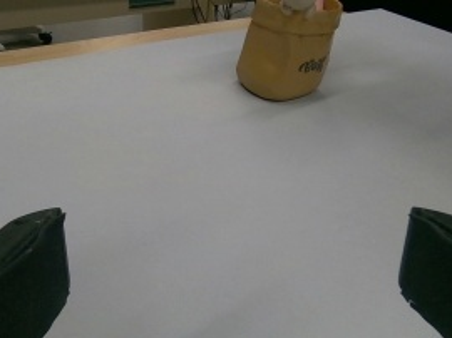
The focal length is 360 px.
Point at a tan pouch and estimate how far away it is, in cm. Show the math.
Position in the image: (283, 57)
Edges: (246, 33), (328, 57)
Span in the image = √((328 − 246)² + (57 − 33)²) = 85 px
Actual span ≈ 7.6 cm
Distance from the camera = focal length × actual span / span in the image = 360 × 7.6 / 85 = 32.2 cm
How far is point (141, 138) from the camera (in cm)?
27.5
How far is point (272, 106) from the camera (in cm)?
32.8
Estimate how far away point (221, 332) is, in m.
0.163
